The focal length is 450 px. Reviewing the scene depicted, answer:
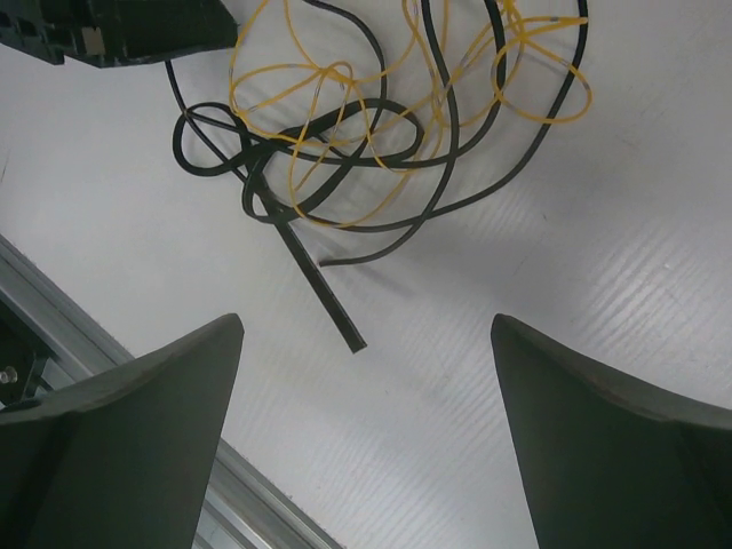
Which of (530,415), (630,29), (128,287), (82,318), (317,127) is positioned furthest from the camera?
(82,318)

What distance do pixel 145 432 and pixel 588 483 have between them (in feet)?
0.287

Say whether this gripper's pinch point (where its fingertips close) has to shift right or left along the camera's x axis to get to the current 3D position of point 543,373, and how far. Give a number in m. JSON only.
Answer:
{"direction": "right", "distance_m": 0.044}

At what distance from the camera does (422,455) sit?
9.43 inches

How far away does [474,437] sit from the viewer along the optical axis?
22.8cm

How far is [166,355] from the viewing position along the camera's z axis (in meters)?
0.106

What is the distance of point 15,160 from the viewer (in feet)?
1.054

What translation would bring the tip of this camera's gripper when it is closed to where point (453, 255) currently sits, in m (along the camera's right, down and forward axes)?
(0.043, -0.030, 0.067)

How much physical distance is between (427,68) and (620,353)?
157 millimetres

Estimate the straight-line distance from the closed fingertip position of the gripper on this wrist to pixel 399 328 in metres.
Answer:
0.086

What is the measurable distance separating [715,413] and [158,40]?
0.221 metres

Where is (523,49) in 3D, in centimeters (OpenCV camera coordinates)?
(6.8, -10.0, 19.2)

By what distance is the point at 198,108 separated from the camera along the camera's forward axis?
25.1cm

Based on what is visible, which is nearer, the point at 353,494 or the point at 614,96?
the point at 614,96

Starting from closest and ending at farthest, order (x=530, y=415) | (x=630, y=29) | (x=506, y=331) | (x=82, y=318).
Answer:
(x=530, y=415) → (x=506, y=331) → (x=630, y=29) → (x=82, y=318)

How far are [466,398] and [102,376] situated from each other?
0.174 m

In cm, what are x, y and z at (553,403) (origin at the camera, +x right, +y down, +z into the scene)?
(4.2, 2.8, 10.1)

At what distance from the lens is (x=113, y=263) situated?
11.85 inches

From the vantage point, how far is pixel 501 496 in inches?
8.94

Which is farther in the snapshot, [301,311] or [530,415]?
[301,311]

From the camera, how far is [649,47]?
6.94 inches

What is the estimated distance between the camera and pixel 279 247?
251mm

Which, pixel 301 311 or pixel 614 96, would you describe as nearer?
pixel 614 96

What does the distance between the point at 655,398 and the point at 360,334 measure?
0.559ft

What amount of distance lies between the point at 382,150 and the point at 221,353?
0.442 ft

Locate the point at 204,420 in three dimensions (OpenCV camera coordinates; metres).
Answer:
(-0.043, 0.037, 0.118)

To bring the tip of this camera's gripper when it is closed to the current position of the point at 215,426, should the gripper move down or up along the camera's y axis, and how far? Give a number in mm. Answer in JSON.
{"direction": "down", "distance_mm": 24}
